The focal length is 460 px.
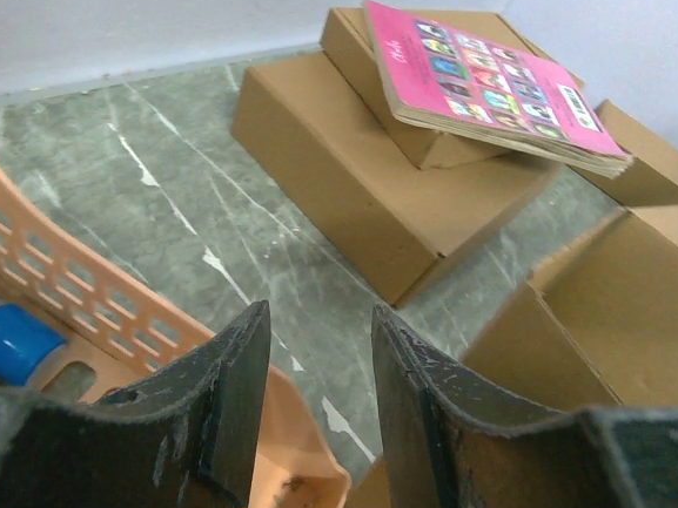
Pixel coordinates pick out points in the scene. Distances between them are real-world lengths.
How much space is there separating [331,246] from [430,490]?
25.4 centimetres

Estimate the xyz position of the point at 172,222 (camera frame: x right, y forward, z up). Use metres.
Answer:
(-0.106, 0.289, 0.020)

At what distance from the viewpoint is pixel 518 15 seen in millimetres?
713

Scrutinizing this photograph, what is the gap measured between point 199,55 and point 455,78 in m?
0.226

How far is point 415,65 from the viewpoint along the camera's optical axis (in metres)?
0.310

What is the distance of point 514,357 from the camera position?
136 mm

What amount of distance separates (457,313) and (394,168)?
0.116 metres

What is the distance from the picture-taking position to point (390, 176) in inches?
11.68

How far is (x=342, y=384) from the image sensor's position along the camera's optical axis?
0.887 ft

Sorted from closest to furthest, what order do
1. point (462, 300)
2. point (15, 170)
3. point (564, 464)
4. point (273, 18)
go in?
point (564, 464), point (15, 170), point (462, 300), point (273, 18)

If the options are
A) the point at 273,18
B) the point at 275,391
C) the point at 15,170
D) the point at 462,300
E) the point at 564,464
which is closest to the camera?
the point at 564,464

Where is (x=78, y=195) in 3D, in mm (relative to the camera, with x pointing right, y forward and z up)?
(-160, 275, 36)

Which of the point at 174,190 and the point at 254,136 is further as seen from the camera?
the point at 254,136

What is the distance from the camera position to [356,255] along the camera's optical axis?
1.037 ft

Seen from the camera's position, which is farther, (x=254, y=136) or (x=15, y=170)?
(x=254, y=136)

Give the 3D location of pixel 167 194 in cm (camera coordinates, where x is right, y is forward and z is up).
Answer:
(-11.3, 29.9, 3.9)

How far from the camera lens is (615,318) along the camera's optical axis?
152 millimetres

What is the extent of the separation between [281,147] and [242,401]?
0.241 m

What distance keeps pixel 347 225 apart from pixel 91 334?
0.166 metres

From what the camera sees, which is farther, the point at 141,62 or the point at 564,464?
the point at 141,62

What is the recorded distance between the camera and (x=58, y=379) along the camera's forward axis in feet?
0.694

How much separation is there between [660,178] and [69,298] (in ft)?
1.786

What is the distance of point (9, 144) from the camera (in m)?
0.276
